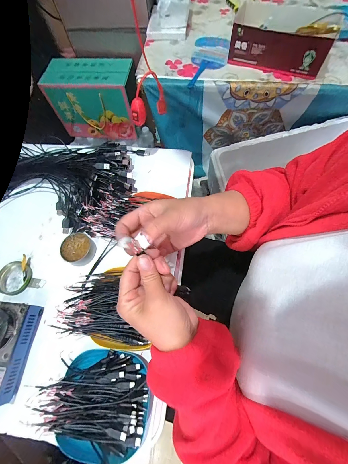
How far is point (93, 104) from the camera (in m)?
0.80
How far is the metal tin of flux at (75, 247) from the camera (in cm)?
44.0
